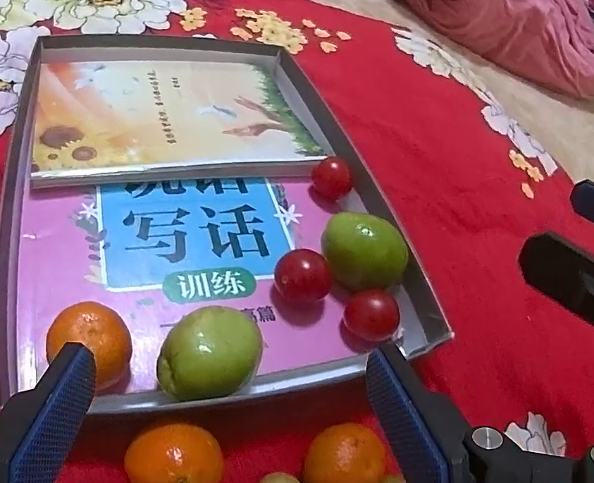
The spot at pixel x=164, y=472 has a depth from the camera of 144 mm.
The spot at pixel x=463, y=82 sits 491 mm from the camera.
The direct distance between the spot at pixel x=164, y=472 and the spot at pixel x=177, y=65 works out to 315 mm.
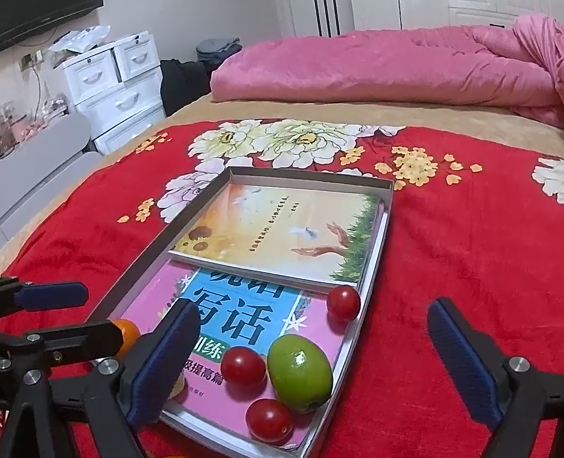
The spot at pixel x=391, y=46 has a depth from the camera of 647 mm.
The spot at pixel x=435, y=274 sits 241 mm from the camera.
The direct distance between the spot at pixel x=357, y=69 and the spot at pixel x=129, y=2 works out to 1791 mm.
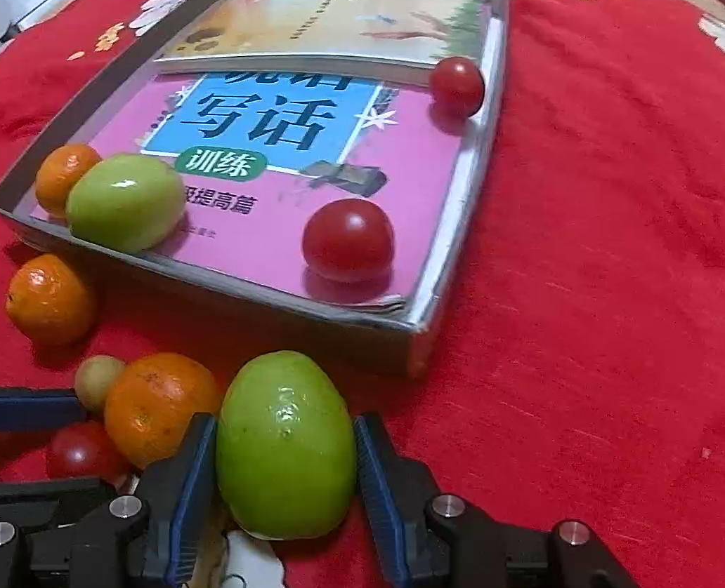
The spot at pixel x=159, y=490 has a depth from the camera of 76 mm.
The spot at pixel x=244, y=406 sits 106 mm from the camera.
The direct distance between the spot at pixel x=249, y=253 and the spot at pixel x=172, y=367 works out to 56 mm.
